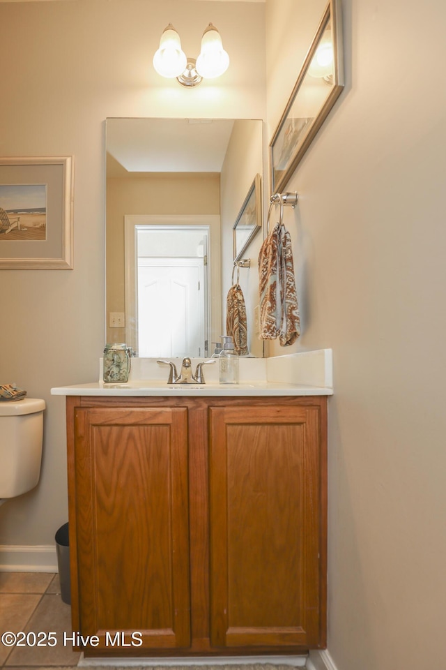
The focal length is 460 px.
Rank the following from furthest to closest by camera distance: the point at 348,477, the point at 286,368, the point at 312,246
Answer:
the point at 286,368 → the point at 312,246 → the point at 348,477

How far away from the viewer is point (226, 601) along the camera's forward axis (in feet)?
4.22

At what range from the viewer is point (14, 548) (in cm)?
201

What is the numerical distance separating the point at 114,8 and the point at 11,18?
1.52 feet

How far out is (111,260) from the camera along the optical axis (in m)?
2.04

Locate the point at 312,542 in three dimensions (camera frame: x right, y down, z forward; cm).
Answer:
(25, 57, 129)

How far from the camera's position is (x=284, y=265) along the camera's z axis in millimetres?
1508

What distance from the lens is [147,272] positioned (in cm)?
202

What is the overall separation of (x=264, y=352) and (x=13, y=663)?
137 cm

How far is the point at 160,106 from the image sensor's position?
2.08m

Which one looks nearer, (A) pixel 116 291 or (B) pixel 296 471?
(B) pixel 296 471

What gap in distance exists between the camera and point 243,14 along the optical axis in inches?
82.9

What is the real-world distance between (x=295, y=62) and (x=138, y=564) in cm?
166

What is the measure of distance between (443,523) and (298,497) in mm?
612

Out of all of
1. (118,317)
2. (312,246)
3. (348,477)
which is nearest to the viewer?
(348,477)

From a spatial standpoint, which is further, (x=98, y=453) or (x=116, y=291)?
(x=116, y=291)

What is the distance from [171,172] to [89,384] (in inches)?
38.6

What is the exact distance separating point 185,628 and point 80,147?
1.90 metres

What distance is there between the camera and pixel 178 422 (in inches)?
51.3

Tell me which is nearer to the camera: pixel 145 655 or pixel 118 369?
pixel 145 655

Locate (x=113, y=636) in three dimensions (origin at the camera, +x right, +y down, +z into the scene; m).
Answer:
(-0.30, 0.84, 1.29)

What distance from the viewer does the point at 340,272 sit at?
1179mm

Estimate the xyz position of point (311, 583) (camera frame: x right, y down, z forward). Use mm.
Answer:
(244, 687, 1285)
